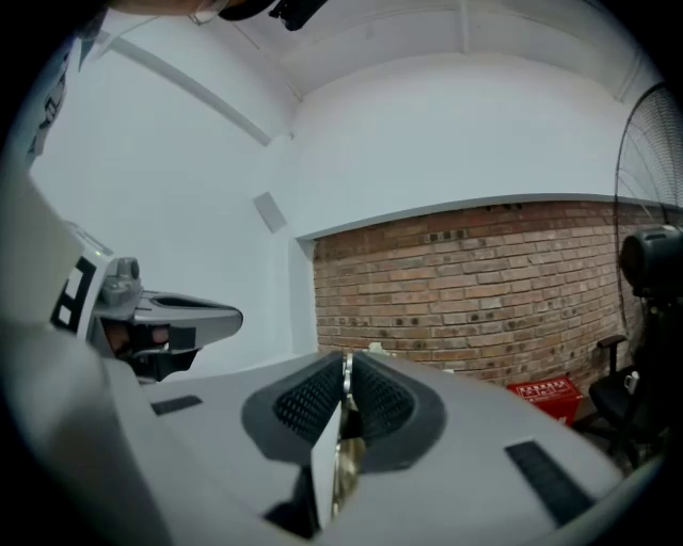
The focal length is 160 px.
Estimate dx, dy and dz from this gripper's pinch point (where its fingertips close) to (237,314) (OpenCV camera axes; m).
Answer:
(-0.105, -0.008, 0.040)

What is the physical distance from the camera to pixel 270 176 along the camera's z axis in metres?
0.82

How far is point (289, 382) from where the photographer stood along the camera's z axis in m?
0.06

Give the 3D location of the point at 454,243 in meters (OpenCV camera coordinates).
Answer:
(0.542, -0.137, 0.710)

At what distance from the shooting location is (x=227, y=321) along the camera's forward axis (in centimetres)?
13.4

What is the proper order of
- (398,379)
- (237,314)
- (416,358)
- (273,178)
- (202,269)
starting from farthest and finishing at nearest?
(273,178) → (416,358) → (202,269) → (237,314) → (398,379)

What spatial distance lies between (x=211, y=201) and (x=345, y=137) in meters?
0.89

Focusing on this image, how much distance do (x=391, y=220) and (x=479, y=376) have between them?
91.6cm

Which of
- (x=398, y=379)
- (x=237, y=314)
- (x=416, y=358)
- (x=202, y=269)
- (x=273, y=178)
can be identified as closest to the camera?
(x=398, y=379)

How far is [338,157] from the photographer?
875 millimetres

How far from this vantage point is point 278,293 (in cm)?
88.0

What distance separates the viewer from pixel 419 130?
68.0 cm

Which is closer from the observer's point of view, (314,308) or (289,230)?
(289,230)

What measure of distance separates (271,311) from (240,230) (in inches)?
19.30

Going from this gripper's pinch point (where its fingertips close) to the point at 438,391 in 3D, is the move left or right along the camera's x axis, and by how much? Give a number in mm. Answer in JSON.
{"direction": "right", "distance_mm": 45}

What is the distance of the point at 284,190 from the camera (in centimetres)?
90.5

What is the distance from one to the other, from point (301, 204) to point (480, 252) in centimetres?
103.5

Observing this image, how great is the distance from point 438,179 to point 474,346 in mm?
806

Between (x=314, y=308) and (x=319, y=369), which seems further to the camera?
(x=314, y=308)

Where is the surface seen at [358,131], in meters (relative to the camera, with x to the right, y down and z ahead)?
(0.082, -0.897, 0.843)

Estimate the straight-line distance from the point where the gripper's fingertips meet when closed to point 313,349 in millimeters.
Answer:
954

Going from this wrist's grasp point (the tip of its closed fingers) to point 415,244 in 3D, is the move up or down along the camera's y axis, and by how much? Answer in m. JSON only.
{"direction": "up", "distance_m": 0.191}

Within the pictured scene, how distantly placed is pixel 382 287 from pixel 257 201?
2.868 ft

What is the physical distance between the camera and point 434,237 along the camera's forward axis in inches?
29.71

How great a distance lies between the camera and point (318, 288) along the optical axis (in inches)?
39.98

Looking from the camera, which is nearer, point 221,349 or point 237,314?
point 237,314

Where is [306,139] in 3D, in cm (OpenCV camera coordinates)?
(-29.8, -102.5, 102.8)
